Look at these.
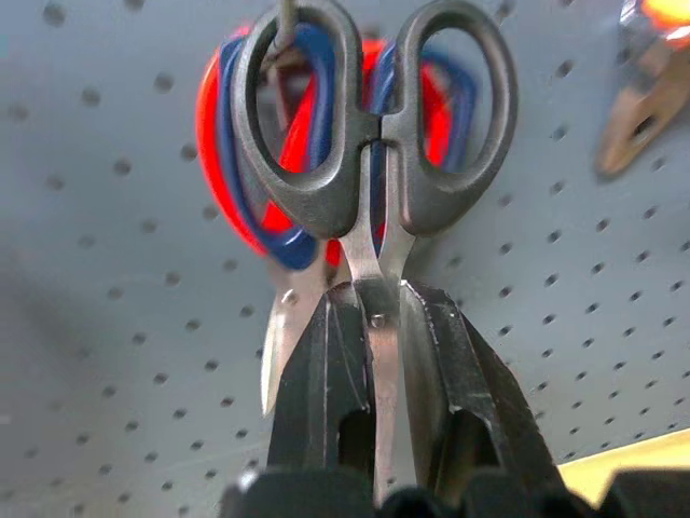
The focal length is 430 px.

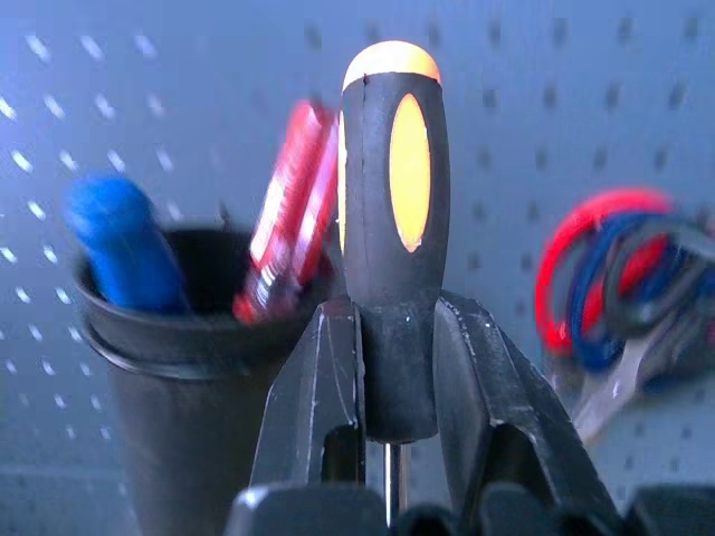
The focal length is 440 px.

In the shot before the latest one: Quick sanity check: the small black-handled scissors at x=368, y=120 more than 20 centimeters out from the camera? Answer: no
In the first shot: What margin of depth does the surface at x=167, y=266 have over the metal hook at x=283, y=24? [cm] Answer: About 8.7 centimeters.
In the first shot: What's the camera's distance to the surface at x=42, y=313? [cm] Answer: Roughly 17.6 centimeters from the viewpoint.
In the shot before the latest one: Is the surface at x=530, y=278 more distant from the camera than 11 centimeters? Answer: yes
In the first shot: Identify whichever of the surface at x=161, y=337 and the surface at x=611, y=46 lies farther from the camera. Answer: That's the surface at x=161, y=337.
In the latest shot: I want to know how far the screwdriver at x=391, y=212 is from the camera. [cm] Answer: Maybe 9.2 centimeters.
